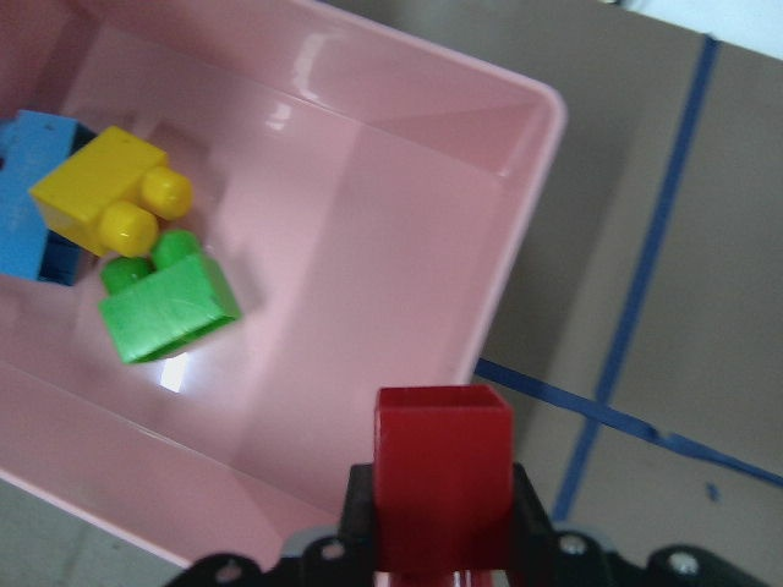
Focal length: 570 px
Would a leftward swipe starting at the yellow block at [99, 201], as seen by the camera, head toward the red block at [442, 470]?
No.
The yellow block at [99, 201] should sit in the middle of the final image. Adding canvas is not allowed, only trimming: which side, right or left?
Right.
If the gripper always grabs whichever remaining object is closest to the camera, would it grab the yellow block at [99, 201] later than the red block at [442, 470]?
Yes.
